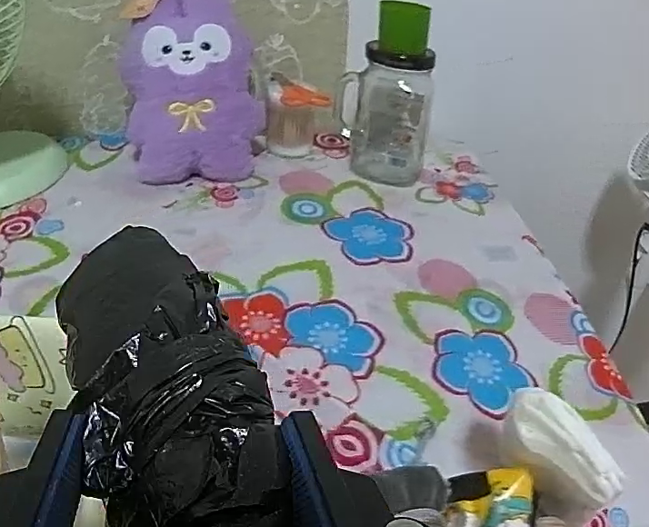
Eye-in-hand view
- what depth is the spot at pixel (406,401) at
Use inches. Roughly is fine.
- around 14 in
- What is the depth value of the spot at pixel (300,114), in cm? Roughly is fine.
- around 60 cm
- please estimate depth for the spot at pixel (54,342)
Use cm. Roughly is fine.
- around 24 cm
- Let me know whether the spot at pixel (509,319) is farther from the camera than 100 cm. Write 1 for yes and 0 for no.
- 0
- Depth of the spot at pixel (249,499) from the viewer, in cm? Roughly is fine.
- around 10 cm
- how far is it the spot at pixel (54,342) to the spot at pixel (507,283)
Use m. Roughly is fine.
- around 0.37 m
